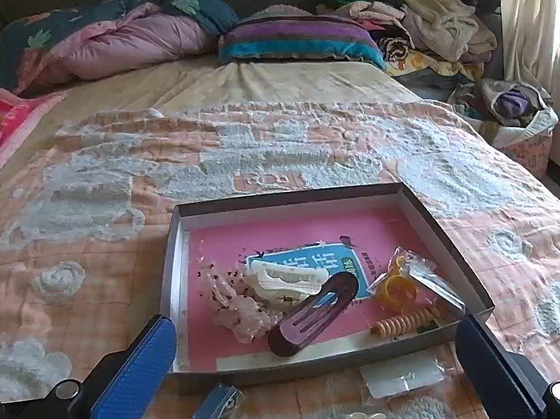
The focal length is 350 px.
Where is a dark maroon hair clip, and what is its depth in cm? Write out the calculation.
Location: (314, 316)
Endpoints: (302, 301), (326, 328)
Apparent size = sqrt((326 - 302)**2 + (328 - 301)**2) = 36 px
True size ~ 3.4 cm
Depth = focal length * true size / apparent size = 350 * 3.4 / 36 = 33.1 cm
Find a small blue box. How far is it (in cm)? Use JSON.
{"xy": [217, 411], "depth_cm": 21.7}
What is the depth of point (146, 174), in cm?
49.9
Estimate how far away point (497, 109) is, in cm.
135.1
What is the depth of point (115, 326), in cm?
29.0
